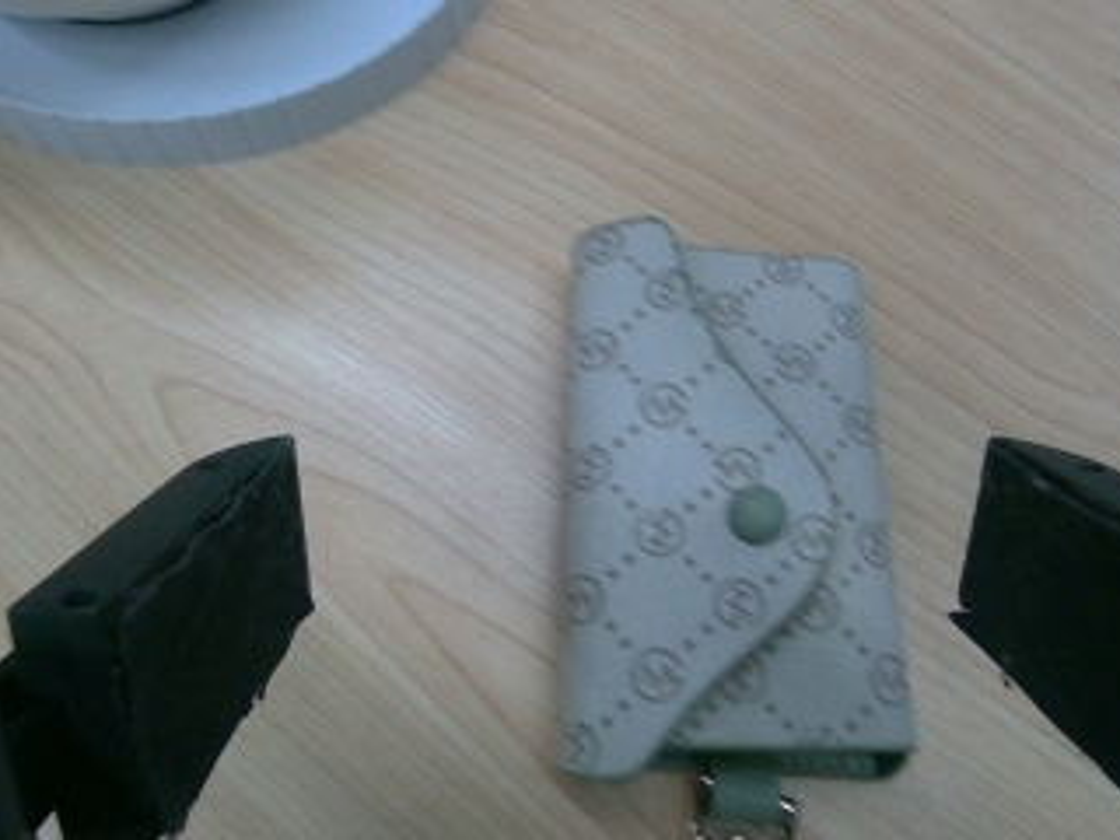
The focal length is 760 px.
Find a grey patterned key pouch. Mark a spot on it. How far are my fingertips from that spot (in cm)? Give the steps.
Where the fingertips would meet: pixel (629, 463), depth ≈ 11.2 cm
Grey patterned key pouch: pixel (733, 663), depth ≈ 12.6 cm
Forward = object depth − fingertip depth = 12.6 − 11.2 = 1.4 cm
Right of the fingertips ≈ 1.8 cm
Down from the fingertips ≈ 3.4 cm
Straight-line distance = √(forward² + right² + down²) = √(1.4² + 1.8² + 3.4²) = 4.1 cm
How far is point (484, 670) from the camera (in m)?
0.148
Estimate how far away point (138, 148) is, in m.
0.178
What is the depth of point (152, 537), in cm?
7.0
